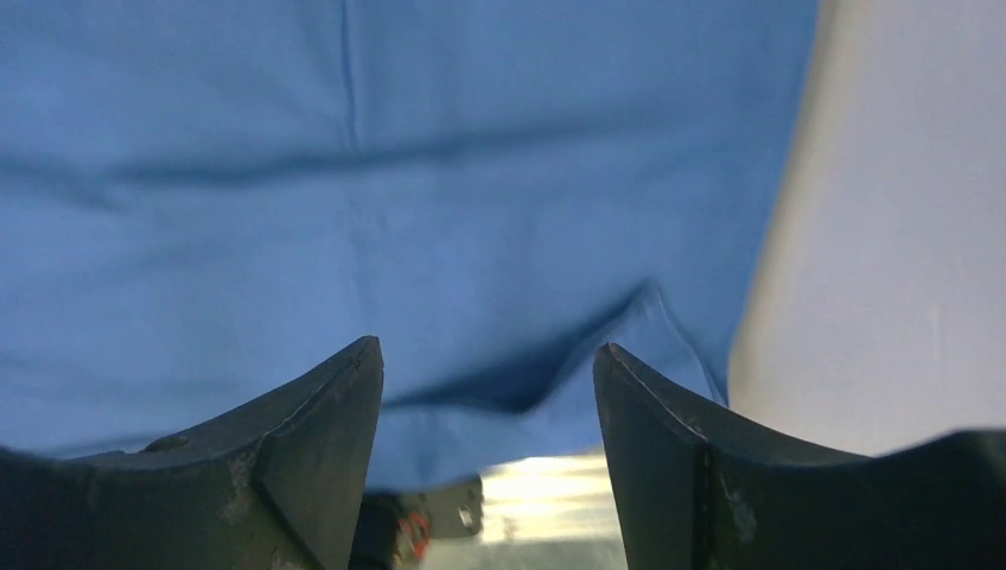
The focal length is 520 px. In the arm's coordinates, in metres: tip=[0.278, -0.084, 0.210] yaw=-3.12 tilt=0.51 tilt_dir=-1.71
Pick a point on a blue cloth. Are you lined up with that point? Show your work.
Blue cloth: pixel (466, 178)
Going straight down, the gripper lands at: (462, 209)
Offset right in the image ≈ 0.002 m
Offset up in the image ≈ 0.020 m
Image right, in the arm's axes = (cos(yaw), sin(yaw)) = (cos(-3.12), sin(-3.12)) = (-1.000, -0.022)
Image up, in the arm's axes = (-sin(yaw), cos(yaw)) = (0.022, -1.000)
Move = offset right × image right + offset up × image up = 0.002 × (-1.000, -0.022) + 0.020 × (0.022, -1.000) = (-0.002, -0.020) m
Goal = tip + move = (0.278, -0.084) + (-0.002, -0.020) = (0.276, -0.104) m
Length of the move = √((-0.002)² + (-0.020)²) = 0.02010 m
Lined up (within 0.02 m)? 0.02010 ≥ 0.02, so no
